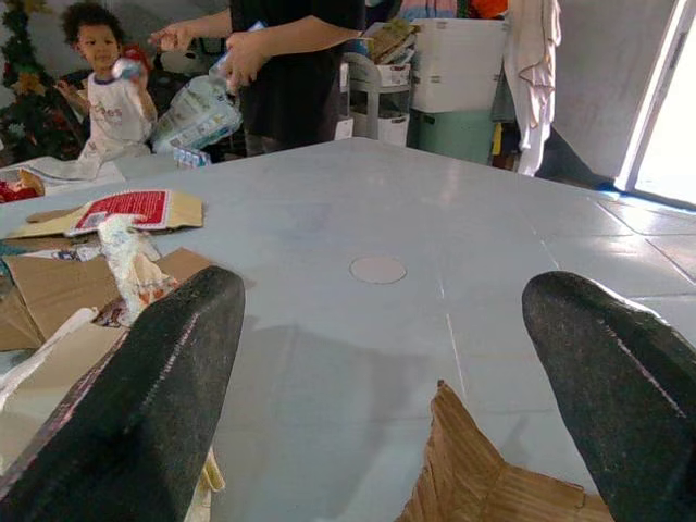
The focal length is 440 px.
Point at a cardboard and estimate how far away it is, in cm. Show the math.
Location: (165, 209)
Opposite edges: (31, 219), (202, 206)
Apparent size = sqrt((202 - 31)^2 + (219 - 206)^2) = 171 px
Real size: about 16.6 cm
Distance = focal length * real size / apparent size = 440 * 16.6 / 171 = 42.7 cm
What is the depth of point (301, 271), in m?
0.355
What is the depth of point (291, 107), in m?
1.002
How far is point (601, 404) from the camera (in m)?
0.075
